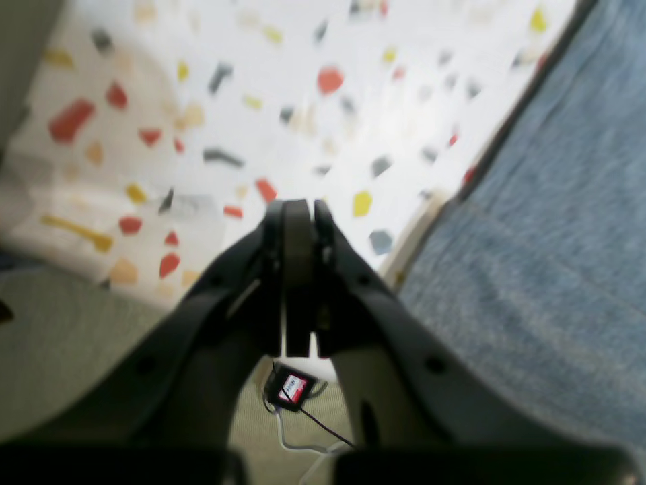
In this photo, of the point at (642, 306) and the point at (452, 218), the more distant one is the point at (642, 306).
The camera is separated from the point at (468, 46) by 0.18 meters.
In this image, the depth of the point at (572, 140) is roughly 0.20 meters.
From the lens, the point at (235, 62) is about 0.16 meters away.
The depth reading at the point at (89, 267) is 0.15 meters.
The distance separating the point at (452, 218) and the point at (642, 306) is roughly 0.14 meters.
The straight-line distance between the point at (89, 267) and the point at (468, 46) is 0.20 meters.
